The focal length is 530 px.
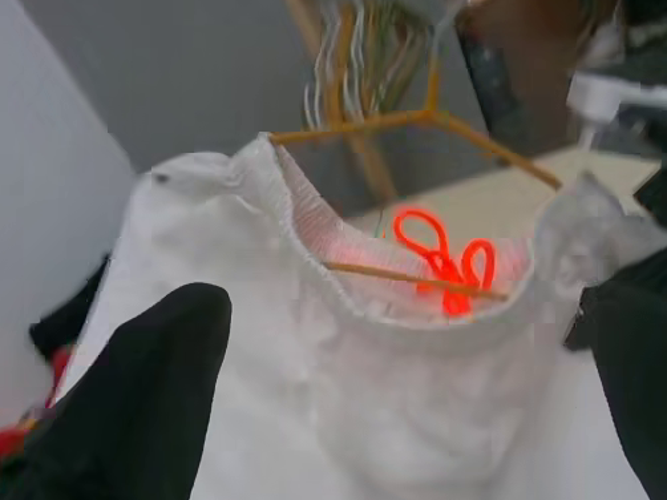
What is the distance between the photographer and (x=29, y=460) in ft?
0.211

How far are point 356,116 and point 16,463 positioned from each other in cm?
55.0

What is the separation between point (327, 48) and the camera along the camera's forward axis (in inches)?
25.30

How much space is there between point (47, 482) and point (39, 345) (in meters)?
0.696

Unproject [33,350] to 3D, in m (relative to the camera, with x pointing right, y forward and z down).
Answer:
(-0.369, 0.663, 0.124)

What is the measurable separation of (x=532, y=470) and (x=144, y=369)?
0.853 feet

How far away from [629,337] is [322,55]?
618mm

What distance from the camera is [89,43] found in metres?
0.824

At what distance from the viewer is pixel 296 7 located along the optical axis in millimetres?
649

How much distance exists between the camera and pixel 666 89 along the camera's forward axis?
0.234 metres

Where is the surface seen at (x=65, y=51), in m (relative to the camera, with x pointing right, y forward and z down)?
(-0.414, 0.839, -0.308)

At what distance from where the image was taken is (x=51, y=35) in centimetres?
83.4

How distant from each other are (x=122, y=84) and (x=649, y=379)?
894 millimetres

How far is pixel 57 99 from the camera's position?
2.708ft

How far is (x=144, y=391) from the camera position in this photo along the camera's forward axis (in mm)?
68

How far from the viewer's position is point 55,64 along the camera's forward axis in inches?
32.98

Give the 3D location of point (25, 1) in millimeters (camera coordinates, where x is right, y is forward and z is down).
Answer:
(-462, 820, -374)
